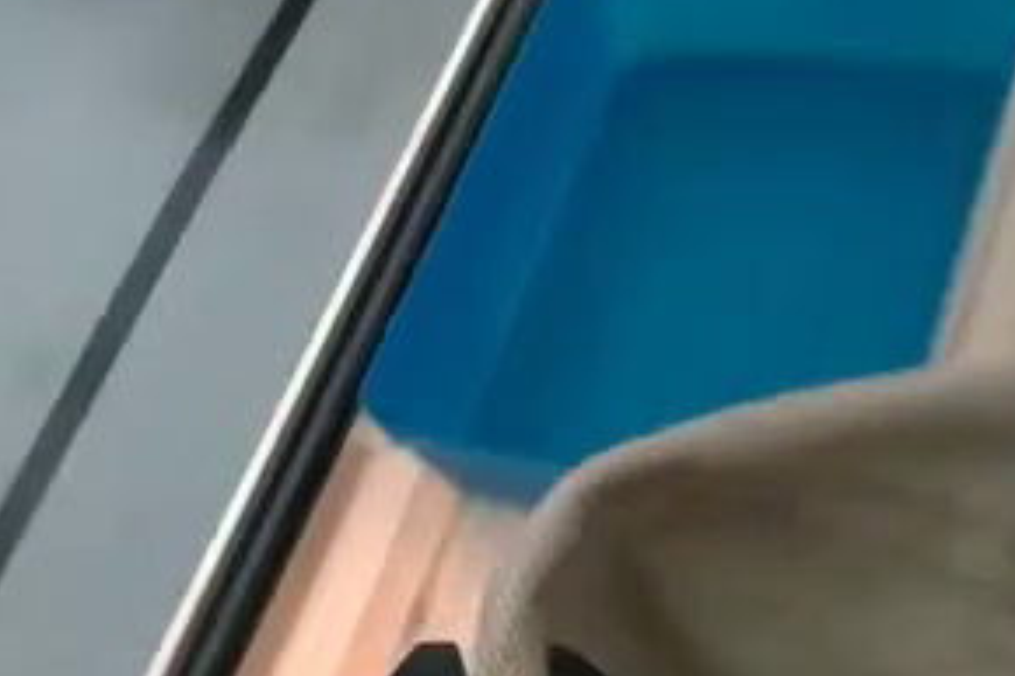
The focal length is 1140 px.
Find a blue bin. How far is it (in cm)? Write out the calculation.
Position in the image: (691, 253)
Endpoints: (501, 86), (945, 293)
Size in pixels = sqrt((945 - 501)^2 + (293 - 86)^2) = 490 px
True size: about 19.1 cm
Distance = focal length * true size / size in pixels = 1140 * 19.1 / 490 = 44.4 cm
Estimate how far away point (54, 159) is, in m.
2.099
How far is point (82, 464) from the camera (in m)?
1.745
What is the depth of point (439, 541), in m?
0.457
